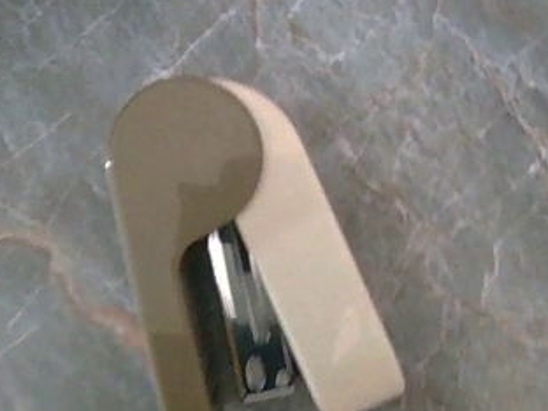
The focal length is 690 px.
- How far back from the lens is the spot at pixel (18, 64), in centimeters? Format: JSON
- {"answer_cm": 14.0}
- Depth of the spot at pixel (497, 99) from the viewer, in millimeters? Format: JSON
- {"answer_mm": 139}
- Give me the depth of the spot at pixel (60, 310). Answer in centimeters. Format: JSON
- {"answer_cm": 13.9}
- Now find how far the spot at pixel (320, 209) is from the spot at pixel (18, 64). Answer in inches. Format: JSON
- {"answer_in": 2.8}
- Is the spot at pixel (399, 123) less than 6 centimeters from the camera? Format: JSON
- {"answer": false}
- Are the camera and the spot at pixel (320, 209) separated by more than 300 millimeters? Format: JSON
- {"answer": false}
